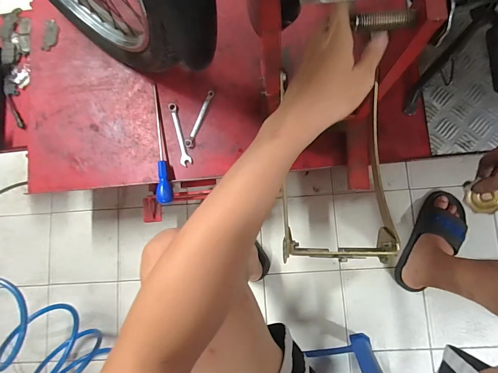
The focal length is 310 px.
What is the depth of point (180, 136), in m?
0.713
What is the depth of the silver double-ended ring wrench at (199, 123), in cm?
71.3
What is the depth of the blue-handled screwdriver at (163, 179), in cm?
70.1
